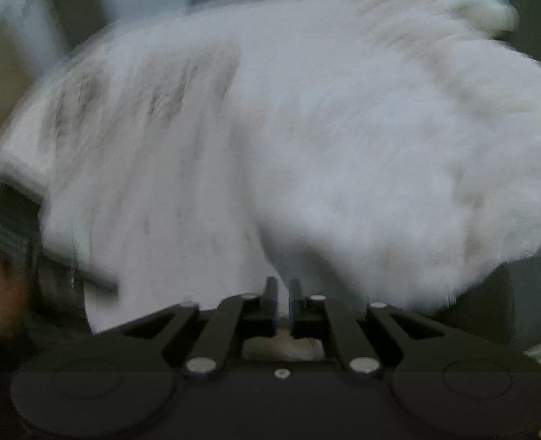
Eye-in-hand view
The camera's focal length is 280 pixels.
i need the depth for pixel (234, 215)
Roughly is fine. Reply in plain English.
That's 37cm.
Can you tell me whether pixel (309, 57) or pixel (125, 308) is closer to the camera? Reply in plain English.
It looks like pixel (125, 308) is nearer.
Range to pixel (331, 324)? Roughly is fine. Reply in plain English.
It's 8cm away.
